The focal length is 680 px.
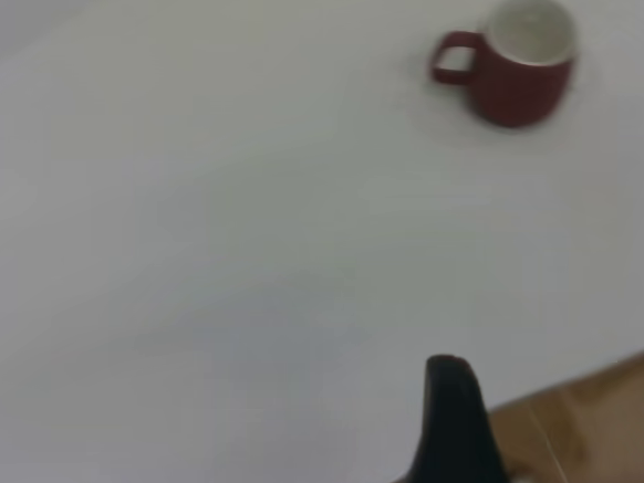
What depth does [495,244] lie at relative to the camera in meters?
0.573

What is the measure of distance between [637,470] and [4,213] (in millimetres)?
1114

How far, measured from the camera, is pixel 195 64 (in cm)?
66.6

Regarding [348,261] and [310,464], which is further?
[348,261]

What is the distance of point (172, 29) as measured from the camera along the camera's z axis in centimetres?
68.6

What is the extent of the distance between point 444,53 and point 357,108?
0.095m

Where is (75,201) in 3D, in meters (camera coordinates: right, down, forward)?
(-0.216, -0.035, 0.608)

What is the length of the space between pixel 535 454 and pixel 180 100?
934mm

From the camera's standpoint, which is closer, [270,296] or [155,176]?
[270,296]

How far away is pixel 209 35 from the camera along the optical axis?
680mm

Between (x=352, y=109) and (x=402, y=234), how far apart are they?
0.137 m

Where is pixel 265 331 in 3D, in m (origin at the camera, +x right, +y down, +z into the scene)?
(-0.046, 0.073, 0.549)

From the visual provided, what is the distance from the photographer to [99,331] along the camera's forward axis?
1.825 ft

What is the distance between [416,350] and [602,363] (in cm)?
14.4

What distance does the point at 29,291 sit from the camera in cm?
57.4

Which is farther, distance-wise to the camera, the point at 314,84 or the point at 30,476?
the point at 314,84

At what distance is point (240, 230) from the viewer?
1.932ft

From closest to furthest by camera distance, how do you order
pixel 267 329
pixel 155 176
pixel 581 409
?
pixel 267 329 → pixel 155 176 → pixel 581 409

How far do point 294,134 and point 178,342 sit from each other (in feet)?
0.711

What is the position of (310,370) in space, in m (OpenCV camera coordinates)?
(-0.009, 0.102, 0.534)

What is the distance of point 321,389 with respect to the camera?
52.7cm

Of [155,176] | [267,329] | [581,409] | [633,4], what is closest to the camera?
[267,329]

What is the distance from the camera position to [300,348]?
54.2 centimetres
